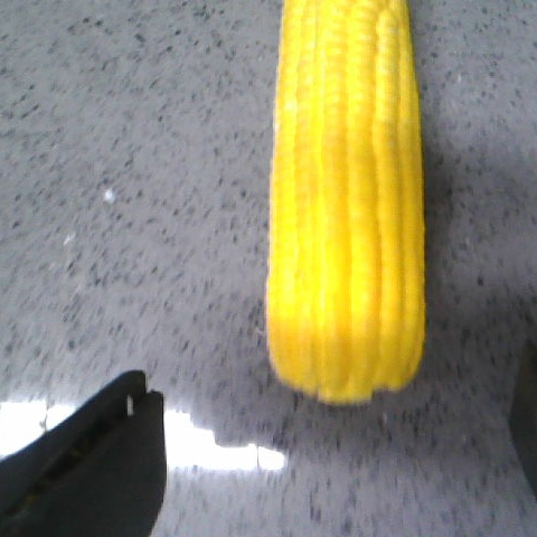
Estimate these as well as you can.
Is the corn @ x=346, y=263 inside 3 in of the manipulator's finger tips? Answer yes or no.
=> yes
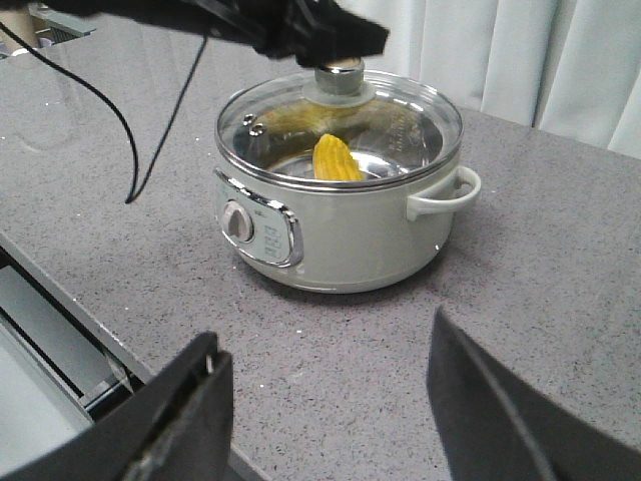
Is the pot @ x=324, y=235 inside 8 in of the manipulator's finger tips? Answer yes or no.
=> no
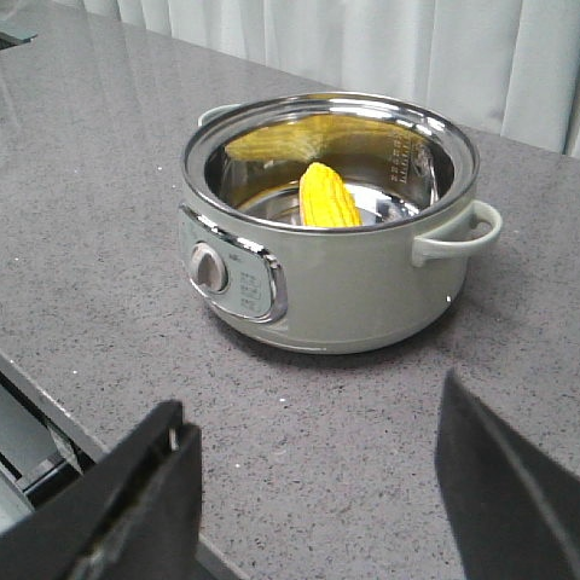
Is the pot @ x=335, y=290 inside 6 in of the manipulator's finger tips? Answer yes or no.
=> no
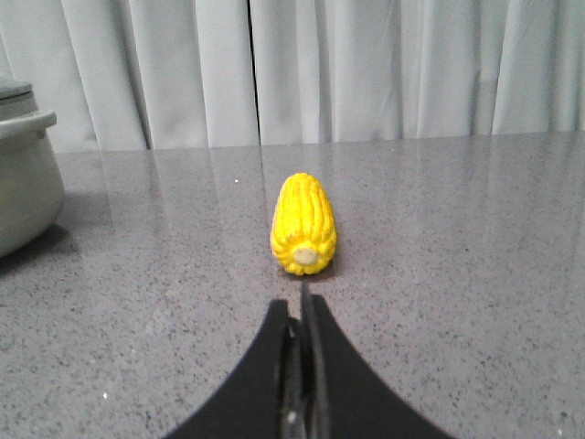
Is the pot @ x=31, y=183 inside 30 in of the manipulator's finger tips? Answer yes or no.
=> yes
